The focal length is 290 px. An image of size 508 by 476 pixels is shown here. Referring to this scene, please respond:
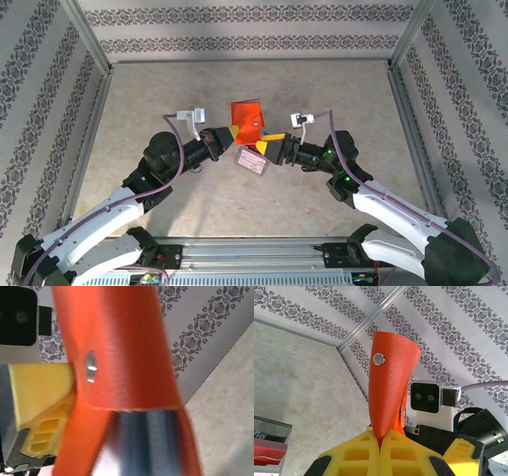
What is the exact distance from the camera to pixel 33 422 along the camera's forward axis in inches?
5.19

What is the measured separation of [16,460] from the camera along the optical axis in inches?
6.05

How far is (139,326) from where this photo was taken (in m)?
0.089

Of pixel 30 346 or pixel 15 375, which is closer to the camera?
pixel 15 375

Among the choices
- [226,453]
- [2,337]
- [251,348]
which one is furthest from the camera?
[251,348]

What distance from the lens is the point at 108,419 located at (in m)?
0.097

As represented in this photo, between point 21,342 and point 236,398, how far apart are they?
0.471m

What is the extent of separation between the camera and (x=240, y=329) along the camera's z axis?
804 mm

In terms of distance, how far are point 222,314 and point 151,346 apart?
761mm

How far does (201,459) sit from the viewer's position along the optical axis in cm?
52.9

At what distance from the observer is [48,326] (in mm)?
222

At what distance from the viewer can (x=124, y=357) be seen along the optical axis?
8.9cm

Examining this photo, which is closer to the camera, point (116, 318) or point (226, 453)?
point (116, 318)

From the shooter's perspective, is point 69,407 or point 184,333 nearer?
point 69,407

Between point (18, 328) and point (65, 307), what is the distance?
0.316ft

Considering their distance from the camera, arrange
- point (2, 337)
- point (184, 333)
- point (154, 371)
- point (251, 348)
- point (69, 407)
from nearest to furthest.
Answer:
point (154, 371) → point (69, 407) → point (2, 337) → point (251, 348) → point (184, 333)

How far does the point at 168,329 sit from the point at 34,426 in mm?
662

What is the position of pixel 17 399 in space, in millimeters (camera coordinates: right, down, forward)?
(-51, 9, 133)

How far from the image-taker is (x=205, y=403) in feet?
2.139

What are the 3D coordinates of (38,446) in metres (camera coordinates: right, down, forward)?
(-0.047, 0.034, 0.150)

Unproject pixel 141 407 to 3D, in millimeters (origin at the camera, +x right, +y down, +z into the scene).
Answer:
(4, 8, 87)

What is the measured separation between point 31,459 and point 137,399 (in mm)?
100

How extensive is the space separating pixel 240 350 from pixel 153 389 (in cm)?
65.7
